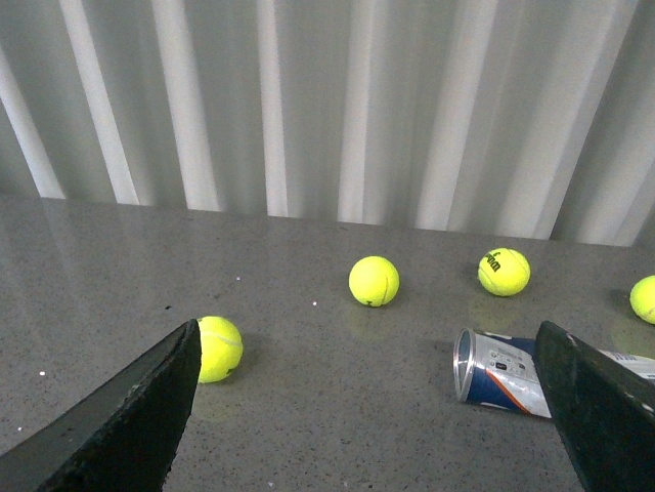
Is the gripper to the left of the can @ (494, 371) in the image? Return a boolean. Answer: True
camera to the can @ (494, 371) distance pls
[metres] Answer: Roughly 0.400 m.
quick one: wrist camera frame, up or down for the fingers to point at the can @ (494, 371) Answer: Down.
